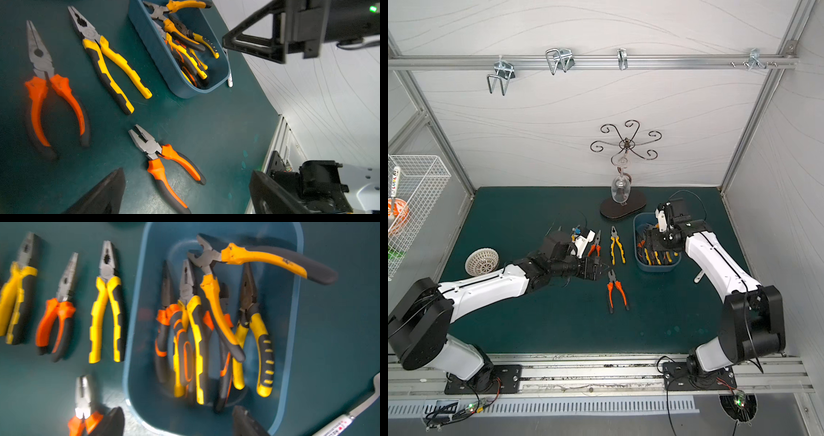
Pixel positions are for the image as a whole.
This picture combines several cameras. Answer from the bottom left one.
(1) How far above or below the gripper's pointing line is the white-handled fork at x=340, y=425 in the wrist camera image, in metres?
Solution: down 0.094
(2) How far above or below the gripper's pointing line is the storage box at x=137, y=296 in the wrist camera image, in metres?
Solution: up 0.043
(3) if the hand moves 0.04 m straight ahead, does it still fall short of the storage box at x=137, y=296
Solution: Yes
